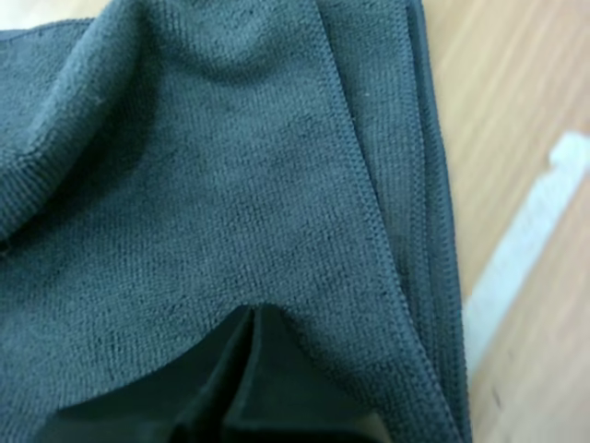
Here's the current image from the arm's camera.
what is distance of the white tape strip at [516, 268] to the camera
Roughly is fine. I'd estimate 11 centimeters.
does the surface at [432, 183] exceed 6 centimeters in distance from the camera
True or false? True
Let me know the depth of the surface at [173, 343]. Roughly is fine. 11 centimeters or so.
Checking: how far is the surface at [118, 47] from my camera right now? Roughly is fine. 13 centimeters or so.
Which of the surface at [280, 110] and the surface at [300, 393] is at the front, depth-wise? Looks like the surface at [300, 393].
The surface at [281, 281] — depth? Roughly is fine. The depth is 11 centimeters.
